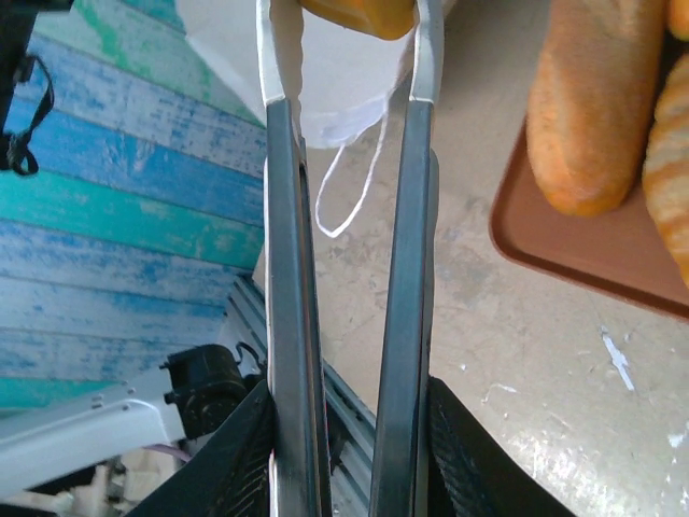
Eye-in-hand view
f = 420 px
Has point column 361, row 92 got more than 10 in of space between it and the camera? Yes.
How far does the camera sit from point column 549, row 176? 25.4 cm.
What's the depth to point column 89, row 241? 62.5 cm.
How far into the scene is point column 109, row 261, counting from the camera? 64.7 cm.
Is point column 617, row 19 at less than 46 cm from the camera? Yes.
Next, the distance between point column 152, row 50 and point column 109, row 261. 31.7 cm.
